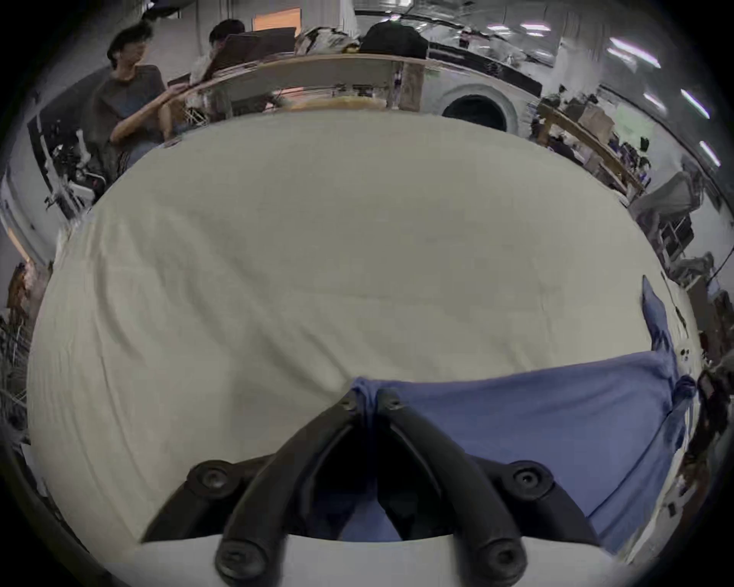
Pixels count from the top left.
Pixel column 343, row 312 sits 0.140 metres from the camera.
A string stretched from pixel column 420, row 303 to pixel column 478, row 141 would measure 0.469 metres.
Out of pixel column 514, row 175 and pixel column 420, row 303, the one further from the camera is pixel column 514, row 175.
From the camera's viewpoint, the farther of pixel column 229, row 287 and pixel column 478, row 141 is pixel column 478, row 141.
